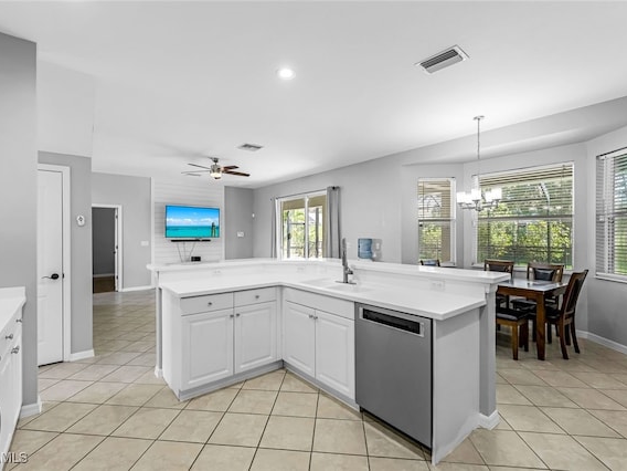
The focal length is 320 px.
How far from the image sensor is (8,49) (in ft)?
6.93

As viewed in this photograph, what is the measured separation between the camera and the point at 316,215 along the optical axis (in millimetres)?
7724

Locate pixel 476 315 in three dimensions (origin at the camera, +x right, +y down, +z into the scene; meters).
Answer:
(1.14, 0.56, 2.29)

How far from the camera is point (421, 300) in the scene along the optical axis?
7.49 ft

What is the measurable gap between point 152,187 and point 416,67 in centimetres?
690

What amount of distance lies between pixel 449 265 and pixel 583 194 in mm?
2057

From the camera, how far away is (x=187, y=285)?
2.86m

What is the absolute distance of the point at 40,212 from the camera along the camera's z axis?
10.6 feet

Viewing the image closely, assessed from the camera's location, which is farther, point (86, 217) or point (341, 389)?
point (86, 217)

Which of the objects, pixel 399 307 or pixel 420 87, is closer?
pixel 399 307

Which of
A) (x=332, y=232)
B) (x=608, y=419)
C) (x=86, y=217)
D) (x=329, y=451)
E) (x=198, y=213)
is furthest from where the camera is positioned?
(x=198, y=213)

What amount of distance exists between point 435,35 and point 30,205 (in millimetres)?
3061

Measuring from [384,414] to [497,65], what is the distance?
2830 mm

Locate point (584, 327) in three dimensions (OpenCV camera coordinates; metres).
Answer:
(3.62, 1.24, 4.41)

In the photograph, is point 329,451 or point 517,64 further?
point 517,64

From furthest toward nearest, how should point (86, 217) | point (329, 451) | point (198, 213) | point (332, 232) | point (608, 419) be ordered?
1. point (198, 213)
2. point (332, 232)
3. point (86, 217)
4. point (608, 419)
5. point (329, 451)

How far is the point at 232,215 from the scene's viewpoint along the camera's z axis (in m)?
9.10

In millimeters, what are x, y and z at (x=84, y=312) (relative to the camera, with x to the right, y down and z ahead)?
(-2531, 847, 3476)

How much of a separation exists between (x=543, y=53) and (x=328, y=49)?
1647 mm

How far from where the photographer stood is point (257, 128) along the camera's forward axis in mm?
4141

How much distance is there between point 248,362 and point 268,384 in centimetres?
27

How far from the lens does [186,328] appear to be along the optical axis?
8.44 feet

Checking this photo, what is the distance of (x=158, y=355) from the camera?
3.07 meters
